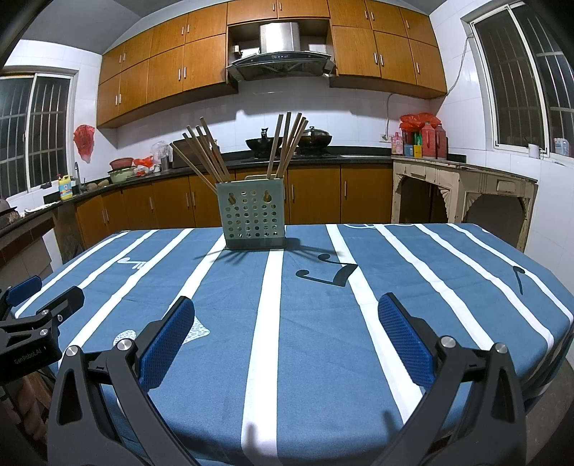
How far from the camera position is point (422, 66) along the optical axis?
1.31 metres

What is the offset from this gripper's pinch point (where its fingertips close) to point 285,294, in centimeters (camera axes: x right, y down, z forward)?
(-0.4, 5.1, 18.1)

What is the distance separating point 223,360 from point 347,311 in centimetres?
16.3

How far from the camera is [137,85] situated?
1445mm

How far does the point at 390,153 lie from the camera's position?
6.459ft

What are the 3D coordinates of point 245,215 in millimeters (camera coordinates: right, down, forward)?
(-84, -34, 439)

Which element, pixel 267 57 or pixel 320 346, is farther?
pixel 267 57

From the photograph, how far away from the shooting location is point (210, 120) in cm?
194.0

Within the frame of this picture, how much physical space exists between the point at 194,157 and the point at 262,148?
2.649ft

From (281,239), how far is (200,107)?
2.12 meters

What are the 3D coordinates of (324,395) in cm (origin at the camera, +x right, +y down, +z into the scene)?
(3.3, 14.5, 15.6)

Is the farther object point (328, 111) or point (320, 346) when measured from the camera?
point (328, 111)

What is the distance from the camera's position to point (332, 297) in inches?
11.66

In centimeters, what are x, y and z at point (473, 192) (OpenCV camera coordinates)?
(84.7, -18.5, 72.9)

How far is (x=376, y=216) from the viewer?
5.330 feet

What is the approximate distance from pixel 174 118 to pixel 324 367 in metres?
2.53

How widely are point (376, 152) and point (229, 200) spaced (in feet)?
6.52

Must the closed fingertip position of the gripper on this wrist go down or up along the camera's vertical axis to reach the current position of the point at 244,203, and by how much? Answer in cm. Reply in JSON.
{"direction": "up", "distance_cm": 9.4}

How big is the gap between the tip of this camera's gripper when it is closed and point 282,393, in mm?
113

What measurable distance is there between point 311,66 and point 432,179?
142.5 cm

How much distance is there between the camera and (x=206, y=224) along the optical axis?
5.586 feet

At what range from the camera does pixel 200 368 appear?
0.18m

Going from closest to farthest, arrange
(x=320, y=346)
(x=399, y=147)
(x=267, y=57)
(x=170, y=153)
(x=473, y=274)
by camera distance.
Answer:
(x=320, y=346), (x=473, y=274), (x=267, y=57), (x=399, y=147), (x=170, y=153)

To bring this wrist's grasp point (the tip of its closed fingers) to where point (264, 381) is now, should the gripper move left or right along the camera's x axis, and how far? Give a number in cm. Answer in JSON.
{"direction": "left", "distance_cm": 2.2}

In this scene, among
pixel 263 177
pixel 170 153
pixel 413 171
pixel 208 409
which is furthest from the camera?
pixel 170 153

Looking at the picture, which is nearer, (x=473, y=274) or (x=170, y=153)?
(x=473, y=274)

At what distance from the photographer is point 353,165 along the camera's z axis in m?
1.50
